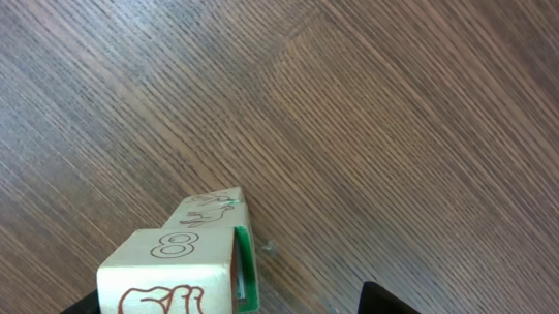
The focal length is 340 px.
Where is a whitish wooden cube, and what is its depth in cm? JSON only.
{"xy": [166, 285], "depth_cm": 7.0}
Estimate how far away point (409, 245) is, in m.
0.169
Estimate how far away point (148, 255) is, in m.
0.075
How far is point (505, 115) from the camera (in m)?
0.158
